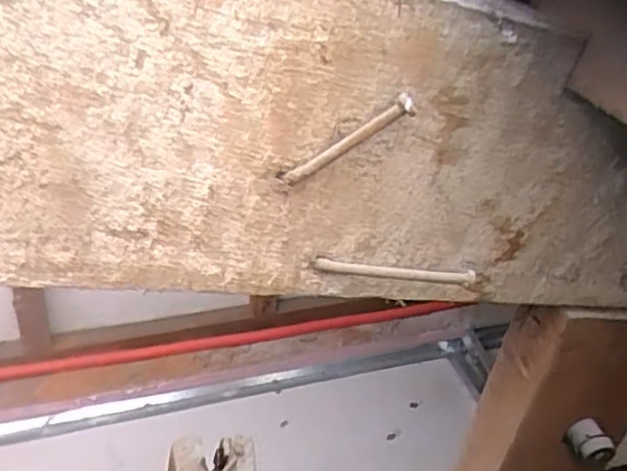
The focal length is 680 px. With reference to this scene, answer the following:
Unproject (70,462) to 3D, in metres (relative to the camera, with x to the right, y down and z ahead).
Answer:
(-0.441, 0.411, 1.230)

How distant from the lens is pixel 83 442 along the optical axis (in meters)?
1.24

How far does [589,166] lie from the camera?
344mm

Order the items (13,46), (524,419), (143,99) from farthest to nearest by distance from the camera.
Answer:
(524,419)
(143,99)
(13,46)

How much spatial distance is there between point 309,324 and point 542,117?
1.12m

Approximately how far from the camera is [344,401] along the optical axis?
1345mm

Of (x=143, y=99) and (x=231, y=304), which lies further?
(x=231, y=304)

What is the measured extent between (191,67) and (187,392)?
1.15m

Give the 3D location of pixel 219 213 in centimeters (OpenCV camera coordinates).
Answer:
(-3.9, -0.9, 28.3)

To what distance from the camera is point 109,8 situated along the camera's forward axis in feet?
0.74

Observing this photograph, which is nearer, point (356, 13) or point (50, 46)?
point (50, 46)

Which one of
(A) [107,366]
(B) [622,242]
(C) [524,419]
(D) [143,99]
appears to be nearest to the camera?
(D) [143,99]

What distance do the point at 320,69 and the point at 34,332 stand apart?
1.17 m

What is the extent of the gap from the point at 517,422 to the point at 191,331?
961mm

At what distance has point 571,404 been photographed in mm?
470

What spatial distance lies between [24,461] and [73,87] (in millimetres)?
1159

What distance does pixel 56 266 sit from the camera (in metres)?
0.27

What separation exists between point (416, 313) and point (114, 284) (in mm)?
1229

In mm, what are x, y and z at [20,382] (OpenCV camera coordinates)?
(-541, 272, 1252)

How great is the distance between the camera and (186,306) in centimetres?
132.8

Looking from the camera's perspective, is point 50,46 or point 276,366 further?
point 276,366

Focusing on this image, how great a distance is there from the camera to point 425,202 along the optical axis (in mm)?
320

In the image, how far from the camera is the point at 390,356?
1457 mm
